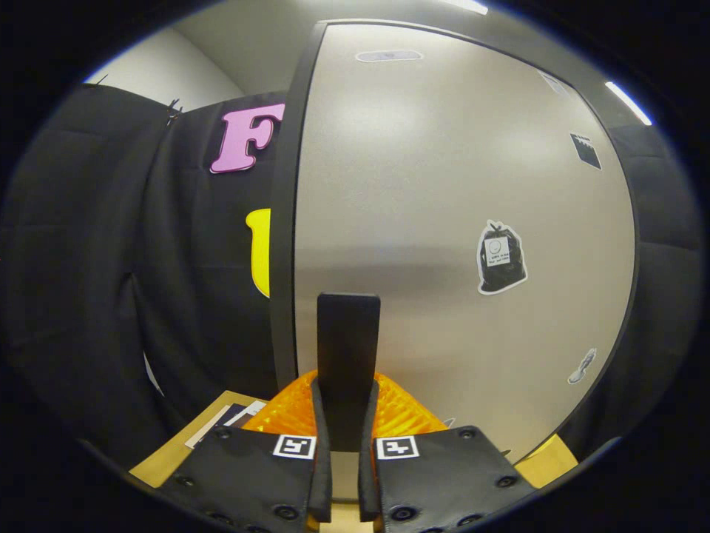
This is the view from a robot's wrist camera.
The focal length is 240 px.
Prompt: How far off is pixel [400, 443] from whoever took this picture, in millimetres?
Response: Approx. 59 millimetres

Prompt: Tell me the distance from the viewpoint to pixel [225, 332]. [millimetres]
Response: Approx. 680 millimetres

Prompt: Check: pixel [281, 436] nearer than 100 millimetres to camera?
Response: Yes

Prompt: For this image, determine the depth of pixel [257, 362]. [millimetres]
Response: Approx. 714 millimetres

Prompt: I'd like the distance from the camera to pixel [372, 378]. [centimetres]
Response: Approx. 11.1 centimetres

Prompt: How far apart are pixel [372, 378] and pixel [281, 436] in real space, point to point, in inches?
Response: Approx. 2.4 inches

